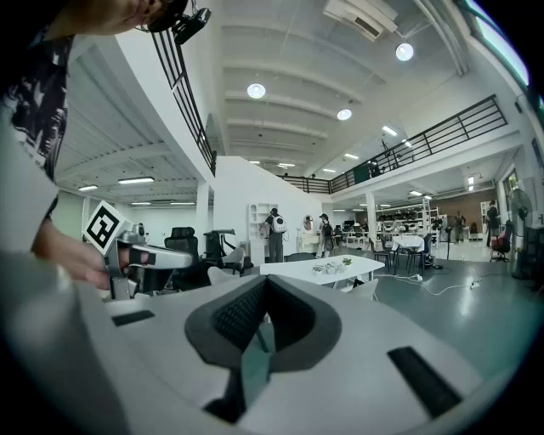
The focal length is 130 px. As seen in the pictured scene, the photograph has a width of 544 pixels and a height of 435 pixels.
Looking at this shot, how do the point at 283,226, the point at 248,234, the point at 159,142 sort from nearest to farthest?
the point at 159,142 < the point at 283,226 < the point at 248,234

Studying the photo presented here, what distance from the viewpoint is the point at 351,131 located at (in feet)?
16.219

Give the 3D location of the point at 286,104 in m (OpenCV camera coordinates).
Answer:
(0.710, -4.827, 4.651)

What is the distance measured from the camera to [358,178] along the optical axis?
5045 millimetres

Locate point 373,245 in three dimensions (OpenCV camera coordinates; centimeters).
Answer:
(248.7, 75.8, 254.1)

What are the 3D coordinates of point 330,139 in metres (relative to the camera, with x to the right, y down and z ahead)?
(3.490, -4.290, 6.427)

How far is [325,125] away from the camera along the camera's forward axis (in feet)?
18.903

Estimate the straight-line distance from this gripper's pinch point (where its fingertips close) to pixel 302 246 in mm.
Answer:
4373

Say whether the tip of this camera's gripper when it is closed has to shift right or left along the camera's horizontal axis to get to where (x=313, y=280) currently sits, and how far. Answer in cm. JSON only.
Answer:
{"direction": "right", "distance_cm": 33.5}

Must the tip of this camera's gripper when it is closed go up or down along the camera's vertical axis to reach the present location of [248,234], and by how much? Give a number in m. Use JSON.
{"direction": "down", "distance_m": 0.627}

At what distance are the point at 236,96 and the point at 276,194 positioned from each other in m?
4.414

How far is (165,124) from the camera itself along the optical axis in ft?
3.559

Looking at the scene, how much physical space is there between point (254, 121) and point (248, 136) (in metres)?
1.076

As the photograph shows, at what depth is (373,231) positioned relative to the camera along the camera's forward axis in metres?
4.101

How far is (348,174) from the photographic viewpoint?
5.700 m

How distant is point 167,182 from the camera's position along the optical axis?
10.889 feet

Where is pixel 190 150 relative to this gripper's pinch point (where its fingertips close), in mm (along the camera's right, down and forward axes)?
(-1445, -1208, 1888)

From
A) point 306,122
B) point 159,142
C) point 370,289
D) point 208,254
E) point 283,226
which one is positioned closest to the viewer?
point 370,289

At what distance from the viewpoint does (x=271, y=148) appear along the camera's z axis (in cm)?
763.6

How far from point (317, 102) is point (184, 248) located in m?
6.971

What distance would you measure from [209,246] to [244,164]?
10.040ft

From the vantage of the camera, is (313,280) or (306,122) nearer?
(313,280)

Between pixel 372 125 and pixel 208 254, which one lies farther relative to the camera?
pixel 372 125

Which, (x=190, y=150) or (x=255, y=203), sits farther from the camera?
(x=255, y=203)

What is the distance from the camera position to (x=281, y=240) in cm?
335.5

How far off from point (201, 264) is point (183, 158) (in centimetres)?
182.5

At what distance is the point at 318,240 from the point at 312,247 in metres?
0.417
